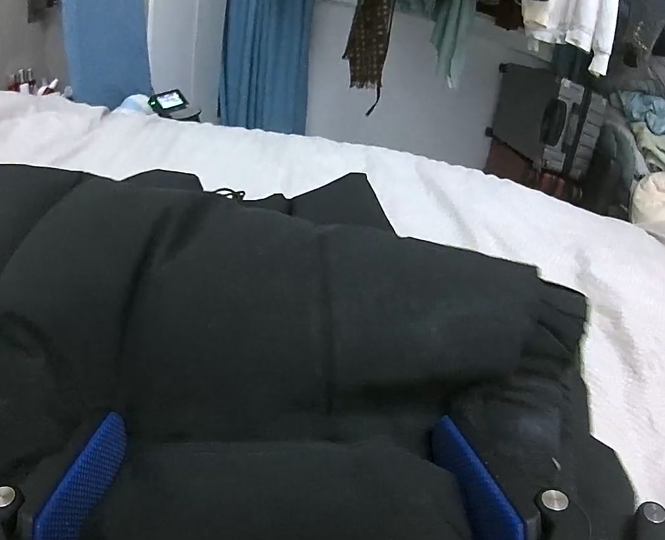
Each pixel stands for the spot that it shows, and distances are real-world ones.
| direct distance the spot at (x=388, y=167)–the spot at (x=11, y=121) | 67.2 cm. |
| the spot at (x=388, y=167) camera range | 56.8 cm. |
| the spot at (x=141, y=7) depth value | 89.3 cm. |
